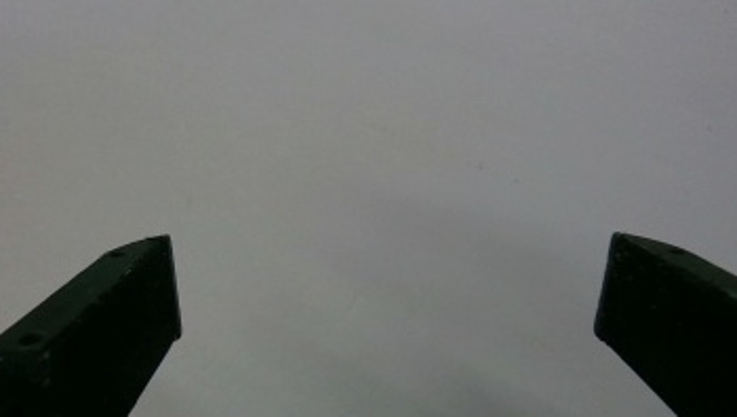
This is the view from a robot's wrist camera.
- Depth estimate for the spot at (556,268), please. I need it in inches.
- roughly 6.1 in
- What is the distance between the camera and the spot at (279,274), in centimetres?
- roughly 15.3 cm
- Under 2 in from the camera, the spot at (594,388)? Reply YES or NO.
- NO
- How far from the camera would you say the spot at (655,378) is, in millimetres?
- roughly 83 mm
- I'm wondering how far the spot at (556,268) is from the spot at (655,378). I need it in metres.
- roughly 0.074 m
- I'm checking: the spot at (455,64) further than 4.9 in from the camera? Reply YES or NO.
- YES
